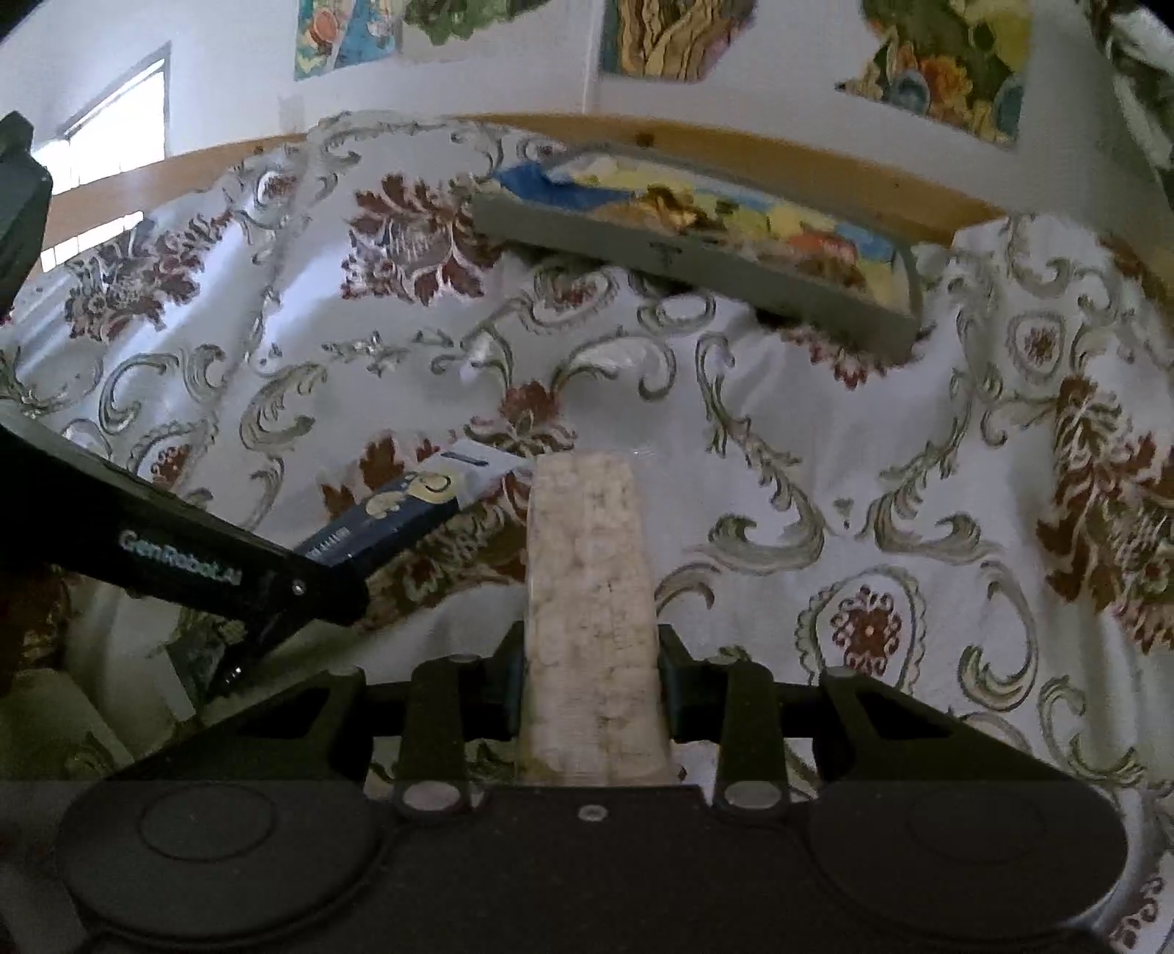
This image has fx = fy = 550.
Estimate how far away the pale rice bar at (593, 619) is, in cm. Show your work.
Actual size ≈ 3.0 cm
Opposite edges: (526, 619), (656, 619)
Apparent size = 656 − 526 = 130 px
Distance = focal length × actual size ÷ apparent size = 550 × 3.0 ÷ 130 = 12.7 cm
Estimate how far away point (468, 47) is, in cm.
54.6
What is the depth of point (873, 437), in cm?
30.4
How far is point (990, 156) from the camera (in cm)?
42.7
